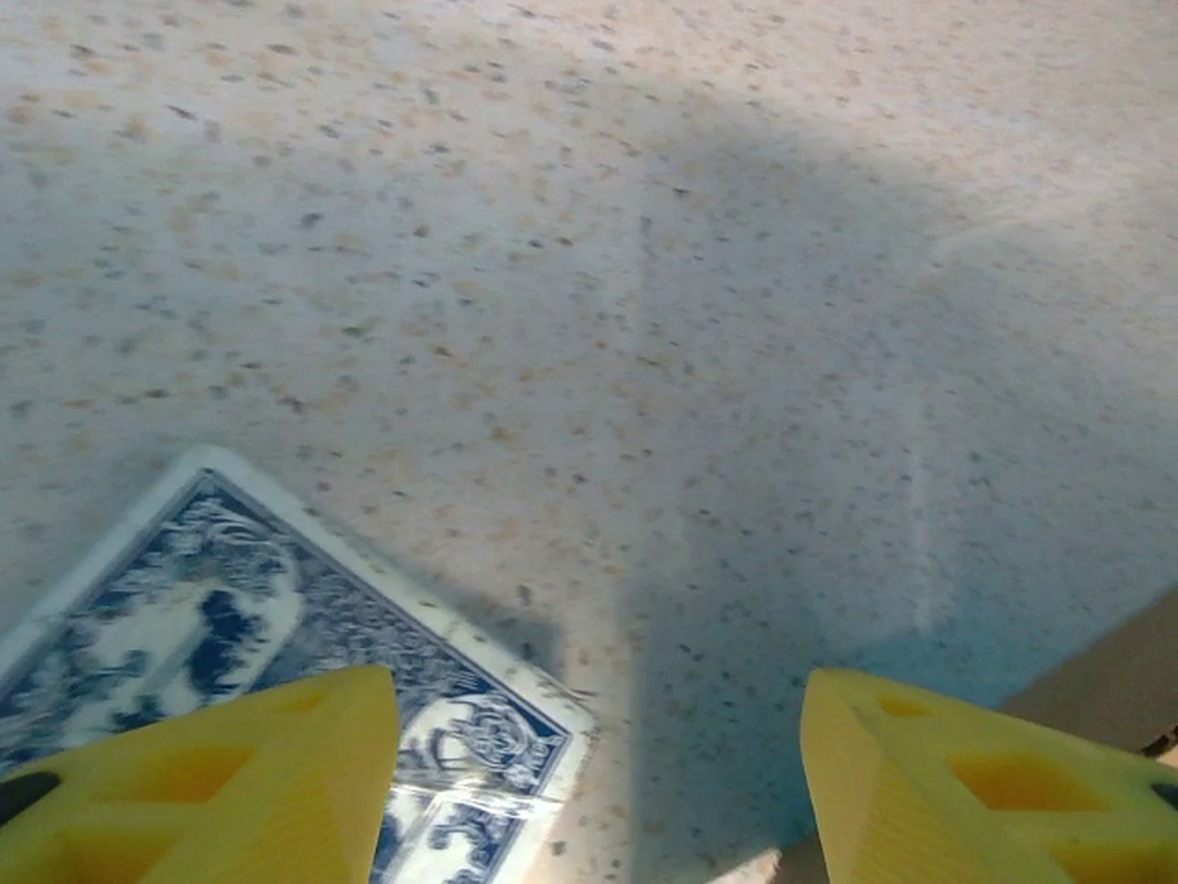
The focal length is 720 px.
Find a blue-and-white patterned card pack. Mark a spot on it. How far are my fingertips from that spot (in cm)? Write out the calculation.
Where the fingertips would meet: pixel (598, 704), depth ~ 9.3 cm
Blue-and-white patterned card pack: pixel (168, 617), depth ~ 10.8 cm
Forward = object depth - fingertip depth = 10.8 - 9.3 = 1.5 cm
Right of the fingertips ~ -6.5 cm
Down from the fingertips ~ -0.7 cm
Straight-line distance = sqrt(forward**2 + right**2 + down**2) = sqrt(1.5**2 + (-6.5)**2 + (-0.7)**2) = 6.7 cm
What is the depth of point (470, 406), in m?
0.159
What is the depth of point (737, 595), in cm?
18.2
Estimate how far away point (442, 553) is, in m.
0.149
